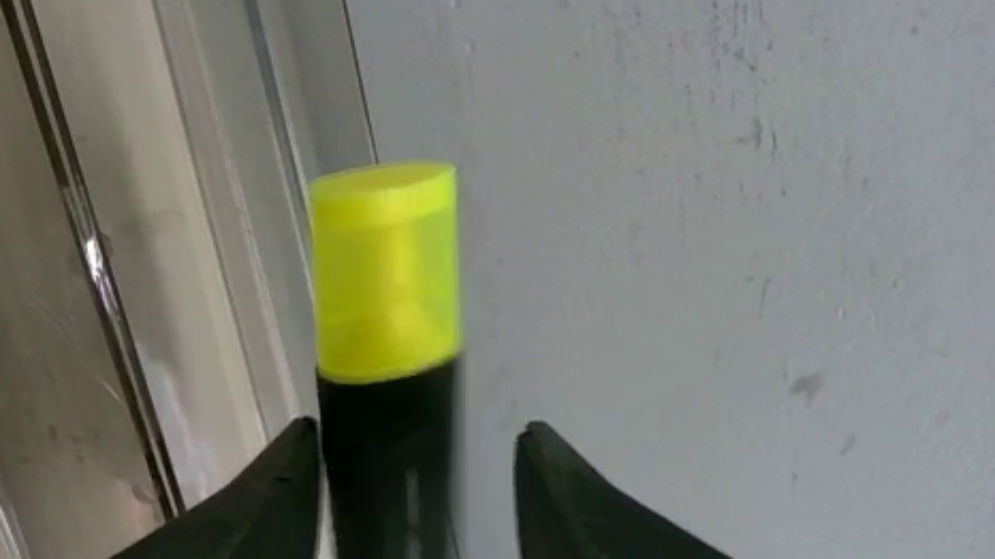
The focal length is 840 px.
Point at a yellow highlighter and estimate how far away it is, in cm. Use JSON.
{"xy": [387, 269], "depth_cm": 12.0}
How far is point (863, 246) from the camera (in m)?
0.231
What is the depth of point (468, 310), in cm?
30.4
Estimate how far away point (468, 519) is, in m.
0.337
